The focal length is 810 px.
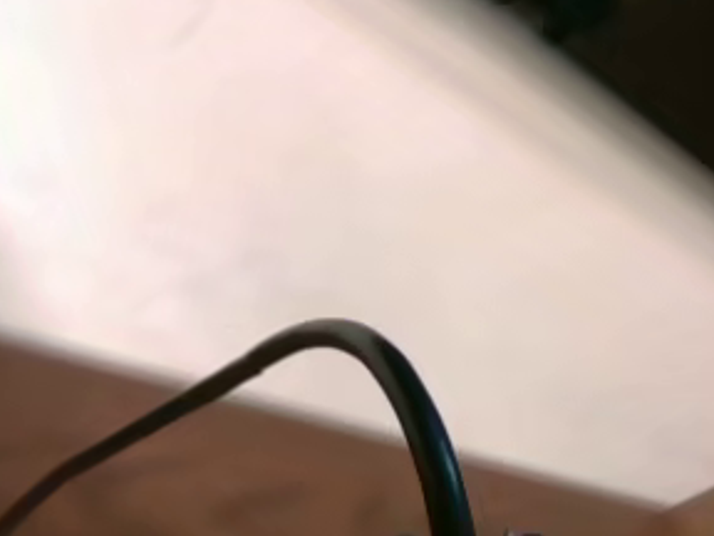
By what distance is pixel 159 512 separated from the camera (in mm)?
600

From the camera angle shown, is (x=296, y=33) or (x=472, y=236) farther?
(x=472, y=236)

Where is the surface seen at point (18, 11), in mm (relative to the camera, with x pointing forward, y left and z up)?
(410, 158, 121)

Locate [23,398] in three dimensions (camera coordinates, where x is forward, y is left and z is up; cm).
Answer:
(58.7, 22.6, -9.0)

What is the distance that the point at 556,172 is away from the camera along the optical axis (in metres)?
0.527

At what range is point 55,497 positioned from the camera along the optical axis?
560mm

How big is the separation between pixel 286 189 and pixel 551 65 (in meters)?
0.183

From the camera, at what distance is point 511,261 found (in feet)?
1.955

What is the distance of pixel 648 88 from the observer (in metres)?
0.643

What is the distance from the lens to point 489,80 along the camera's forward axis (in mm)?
468

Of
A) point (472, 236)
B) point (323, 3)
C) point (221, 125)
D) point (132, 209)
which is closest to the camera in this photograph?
point (323, 3)

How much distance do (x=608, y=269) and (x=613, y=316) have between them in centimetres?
6.9

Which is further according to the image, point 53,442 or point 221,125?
point 53,442

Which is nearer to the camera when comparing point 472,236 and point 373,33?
point 373,33

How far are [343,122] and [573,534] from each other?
628 millimetres

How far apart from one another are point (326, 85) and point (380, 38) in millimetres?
41

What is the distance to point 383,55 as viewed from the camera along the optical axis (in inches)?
17.57

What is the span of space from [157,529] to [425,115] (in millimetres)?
349

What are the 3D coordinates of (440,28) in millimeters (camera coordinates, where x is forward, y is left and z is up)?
(442, -47, 130)

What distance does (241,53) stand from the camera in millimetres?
438

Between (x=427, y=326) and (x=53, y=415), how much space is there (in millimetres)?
281

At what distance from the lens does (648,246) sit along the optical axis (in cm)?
59.7

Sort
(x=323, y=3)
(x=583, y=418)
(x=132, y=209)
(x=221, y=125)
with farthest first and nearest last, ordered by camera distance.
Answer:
1. (x=583, y=418)
2. (x=132, y=209)
3. (x=221, y=125)
4. (x=323, y=3)
